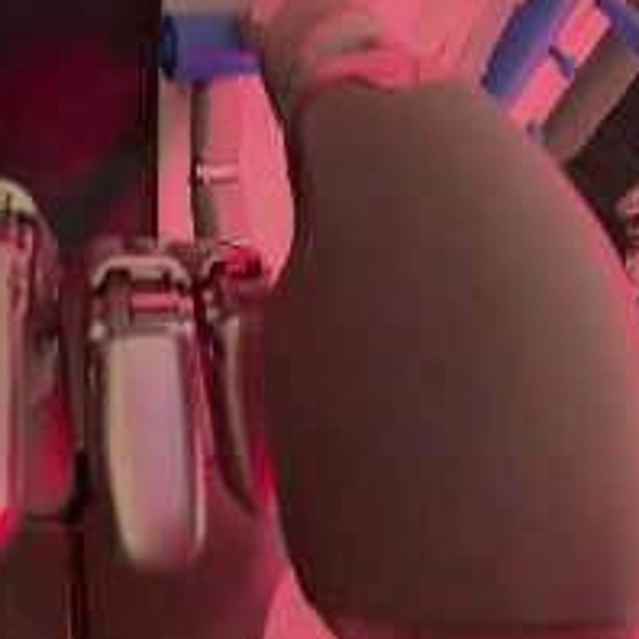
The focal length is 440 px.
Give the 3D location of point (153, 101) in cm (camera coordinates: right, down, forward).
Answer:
(-5.0, -5.1, 11.8)

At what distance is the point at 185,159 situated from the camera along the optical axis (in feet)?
0.47

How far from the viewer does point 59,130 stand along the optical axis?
102mm

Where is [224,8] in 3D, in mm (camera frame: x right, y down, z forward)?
(-26, -67, 104)

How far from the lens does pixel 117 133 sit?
11.7cm

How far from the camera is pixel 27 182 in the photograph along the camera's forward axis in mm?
106

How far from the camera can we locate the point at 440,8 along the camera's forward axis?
15.4cm

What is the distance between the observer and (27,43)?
7.9 cm

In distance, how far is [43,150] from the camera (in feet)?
0.34

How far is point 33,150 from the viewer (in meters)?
0.10

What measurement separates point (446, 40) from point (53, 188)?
0.16 m

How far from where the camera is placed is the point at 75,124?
105mm

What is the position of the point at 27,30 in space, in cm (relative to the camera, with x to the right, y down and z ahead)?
(-6.8, -5.0, 7.7)
